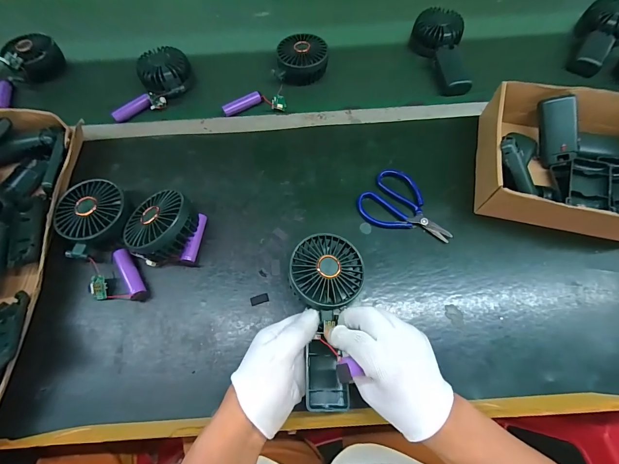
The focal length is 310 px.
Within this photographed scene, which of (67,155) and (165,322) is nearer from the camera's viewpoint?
(165,322)

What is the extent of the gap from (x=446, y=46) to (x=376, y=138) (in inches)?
8.97

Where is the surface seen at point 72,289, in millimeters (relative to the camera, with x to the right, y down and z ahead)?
(-302, 73, 390)

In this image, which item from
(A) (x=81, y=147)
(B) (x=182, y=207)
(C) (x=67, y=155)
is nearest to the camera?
(B) (x=182, y=207)

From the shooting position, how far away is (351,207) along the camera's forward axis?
42.7 centimetres

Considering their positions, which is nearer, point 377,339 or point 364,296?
point 377,339

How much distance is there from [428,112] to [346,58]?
18.6 cm

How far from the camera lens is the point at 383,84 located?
1.713ft

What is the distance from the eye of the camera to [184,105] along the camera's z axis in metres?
0.54

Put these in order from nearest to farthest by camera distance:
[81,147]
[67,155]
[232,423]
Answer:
1. [232,423]
2. [67,155]
3. [81,147]

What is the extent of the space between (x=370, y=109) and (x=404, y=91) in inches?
2.86

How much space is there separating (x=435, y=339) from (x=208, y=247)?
1.003 ft

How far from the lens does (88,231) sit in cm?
38.2

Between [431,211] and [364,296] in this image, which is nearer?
[364,296]

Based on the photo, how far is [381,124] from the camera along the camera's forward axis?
487 mm

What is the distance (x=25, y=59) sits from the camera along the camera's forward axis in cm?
52.0

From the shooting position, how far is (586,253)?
39.4 centimetres

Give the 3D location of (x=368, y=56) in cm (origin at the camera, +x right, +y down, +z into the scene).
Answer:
(10.6, -31.6, 55.0)

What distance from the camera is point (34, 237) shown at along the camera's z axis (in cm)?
37.5

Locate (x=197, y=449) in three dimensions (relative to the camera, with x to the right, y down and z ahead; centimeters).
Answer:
(-9.9, 19.2, 27.0)

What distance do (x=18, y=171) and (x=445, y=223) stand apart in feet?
2.02

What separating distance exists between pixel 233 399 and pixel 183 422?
0.11 m

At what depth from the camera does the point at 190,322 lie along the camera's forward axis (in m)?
0.37
